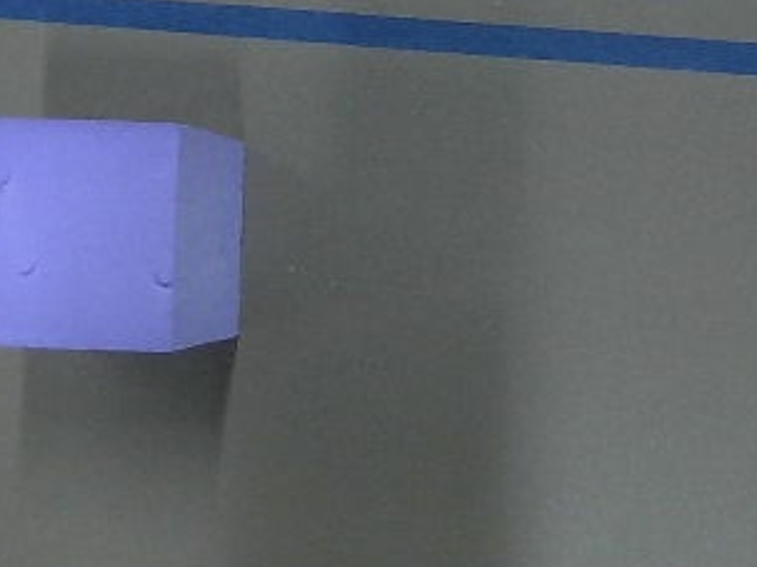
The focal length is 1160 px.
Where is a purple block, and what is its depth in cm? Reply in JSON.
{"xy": [96, 231], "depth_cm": 30.2}
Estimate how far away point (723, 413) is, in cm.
35.3
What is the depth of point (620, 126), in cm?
35.8
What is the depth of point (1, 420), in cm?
36.2
